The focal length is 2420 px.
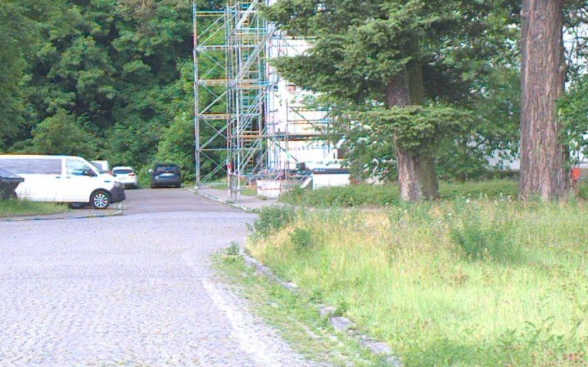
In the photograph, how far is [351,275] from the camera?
2822 centimetres

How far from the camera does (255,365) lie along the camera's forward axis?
1858 centimetres

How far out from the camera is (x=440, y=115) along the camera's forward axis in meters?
45.7

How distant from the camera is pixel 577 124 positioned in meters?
45.9

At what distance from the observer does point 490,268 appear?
29.3 m

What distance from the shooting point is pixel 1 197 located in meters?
73.2

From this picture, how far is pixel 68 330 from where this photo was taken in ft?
73.7
